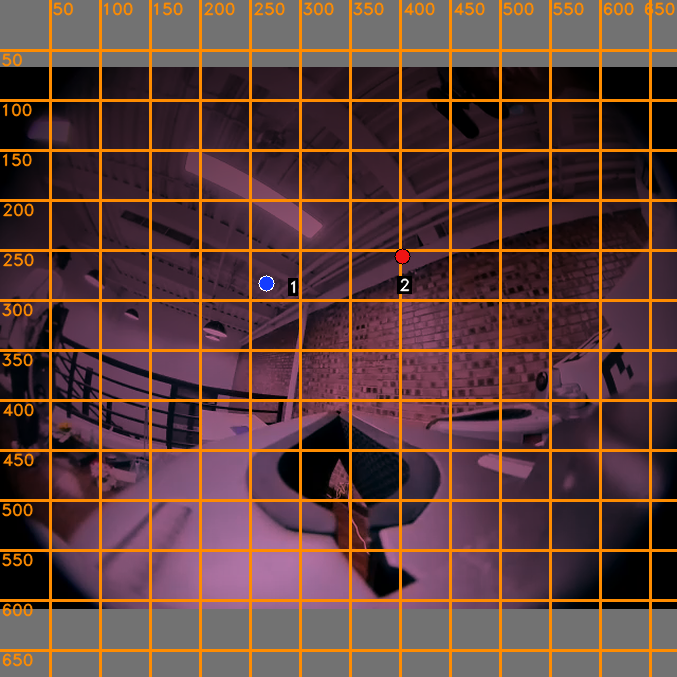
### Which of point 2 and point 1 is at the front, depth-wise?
Point 2.

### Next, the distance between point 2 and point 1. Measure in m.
~2.36 meters.

